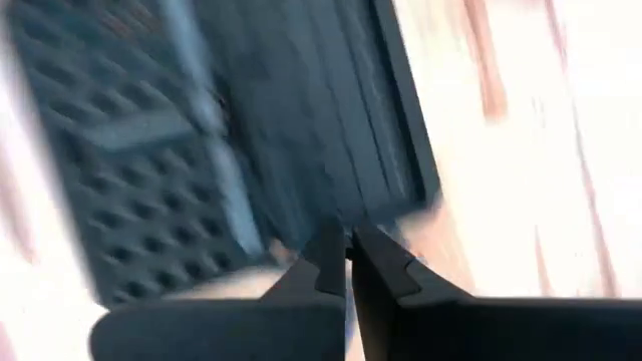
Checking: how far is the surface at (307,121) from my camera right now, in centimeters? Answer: roughly 17 centimeters
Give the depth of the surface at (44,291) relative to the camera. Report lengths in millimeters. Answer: roughly 171 millimeters
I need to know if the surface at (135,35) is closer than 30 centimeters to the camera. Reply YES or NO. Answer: YES
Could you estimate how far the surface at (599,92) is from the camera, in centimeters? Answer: roughly 21 centimeters
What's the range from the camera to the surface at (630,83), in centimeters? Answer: roughly 21 centimeters
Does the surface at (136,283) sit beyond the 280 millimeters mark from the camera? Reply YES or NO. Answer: NO
